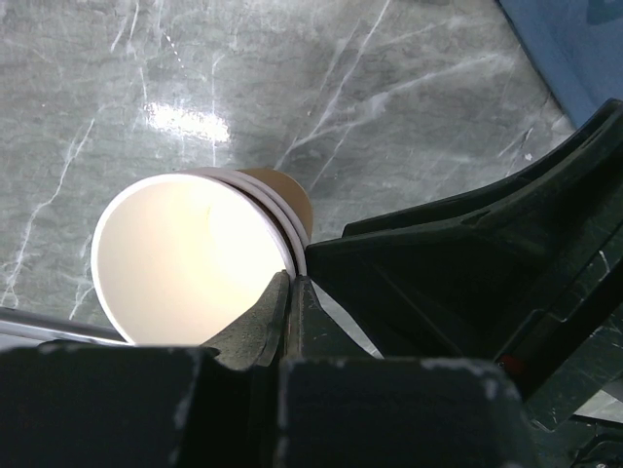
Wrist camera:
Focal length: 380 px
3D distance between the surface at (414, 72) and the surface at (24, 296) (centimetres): 38.6
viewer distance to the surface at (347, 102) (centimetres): 26.2
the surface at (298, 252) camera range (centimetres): 15.0
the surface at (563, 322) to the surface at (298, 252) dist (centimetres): 8.9
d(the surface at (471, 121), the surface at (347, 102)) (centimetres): 8.9
